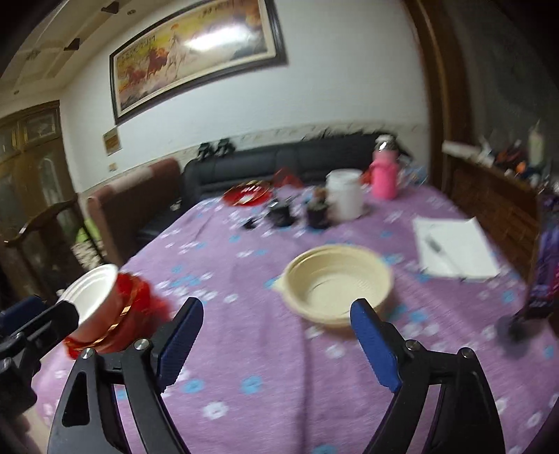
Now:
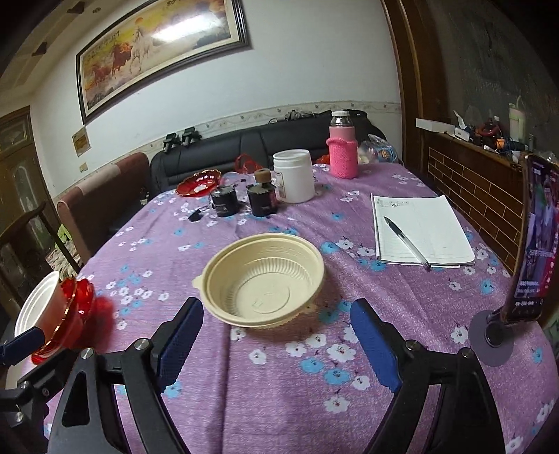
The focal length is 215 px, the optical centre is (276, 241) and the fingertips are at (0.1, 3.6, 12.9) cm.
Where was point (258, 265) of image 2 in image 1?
[327, 272]
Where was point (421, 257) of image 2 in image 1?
[458, 271]
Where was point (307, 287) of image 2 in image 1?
[375, 292]
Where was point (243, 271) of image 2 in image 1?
[314, 277]
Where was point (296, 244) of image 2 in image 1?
[361, 256]
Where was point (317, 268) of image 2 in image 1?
[384, 277]
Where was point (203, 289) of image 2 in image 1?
[287, 291]
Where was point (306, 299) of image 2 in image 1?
[377, 302]
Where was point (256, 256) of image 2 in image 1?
[325, 265]
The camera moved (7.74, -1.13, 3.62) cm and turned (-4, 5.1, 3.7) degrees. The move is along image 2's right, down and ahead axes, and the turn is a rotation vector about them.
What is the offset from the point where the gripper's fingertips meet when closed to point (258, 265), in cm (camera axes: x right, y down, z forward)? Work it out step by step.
Same point in image 1: (327, 272)
Lens distortion: small
Without the rotation = (327, 272) rotated by (4, -5.1, -3.7) degrees = (308, 254)
Disparity in x = 308 − 258 = 50 px
Pixels from centre = 308 − 276 = 32 px
Depth = (focal length × move right − pixels from centre × move ahead) / disparity = (215 × 7.74 − 32 × 3.62) / 50 = (1664.1 − 115.84) / 50 = 1548.26 / 50 = 31.0 cm
Right of the camera = (x − centre x) × depth / focal length = (258 − 276) × 31.0 / 215 = -2.6 cm
Down from the camera = (y − centre y) × depth / focal length = (265 − 241) × 31.0 / 215 = 3.5 cm
From the fingertips = (right, down, depth) − fingertips = (-2.6, 3.5, 31.0) − (0.1, 3.6, 12.9) = (-2.7, -0.1, 18.1) cm
Is that point where the fingertips would close? no
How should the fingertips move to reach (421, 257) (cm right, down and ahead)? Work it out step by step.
Same point in image 1: (458, 271)
Lens distortion: too large to triangulate
Depth ≈ 26.1 cm
Right of the camera ≈ 21.3 cm
Down from the camera ≈ 2.3 cm
From the fingertips = (right, down, depth) − fingertips = (21.3, 2.3, 26.1) − (0.1, 3.6, 12.9) = (21.2, -1.3, 13.2) cm
Is that point where the fingertips would close? no
